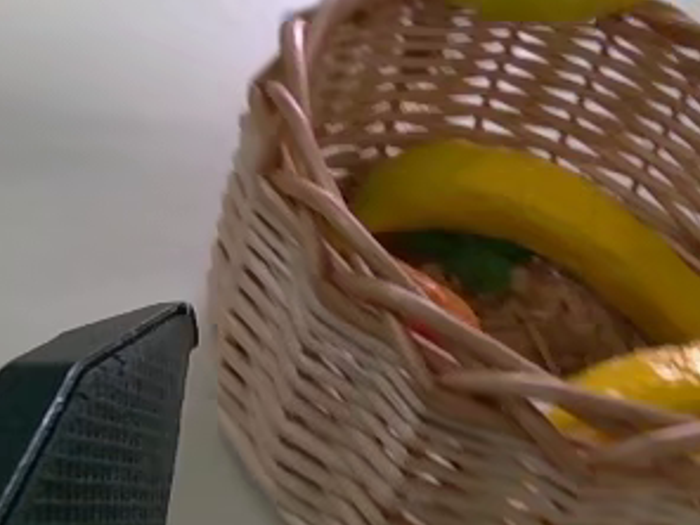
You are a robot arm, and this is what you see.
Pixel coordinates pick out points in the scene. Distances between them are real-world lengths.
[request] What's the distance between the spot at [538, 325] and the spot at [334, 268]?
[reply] 0.154 m
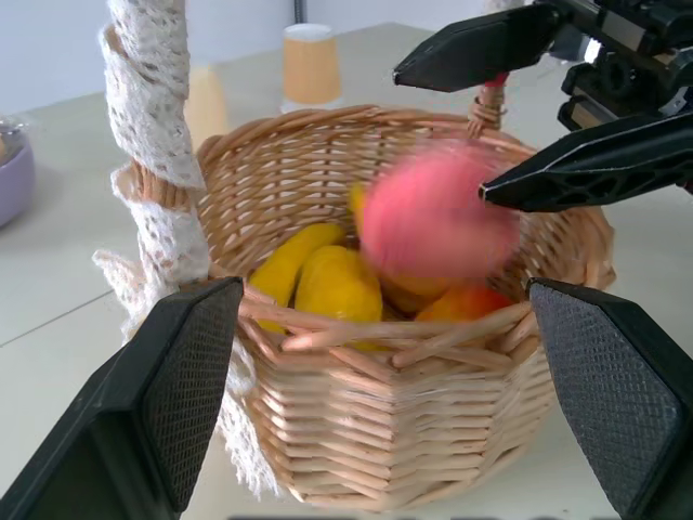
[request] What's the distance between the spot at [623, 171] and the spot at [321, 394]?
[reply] 0.109 m
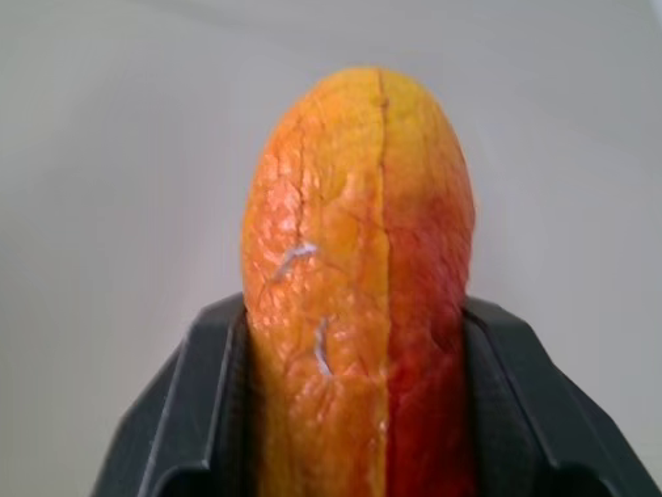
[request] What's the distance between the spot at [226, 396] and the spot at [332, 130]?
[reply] 0.043 m
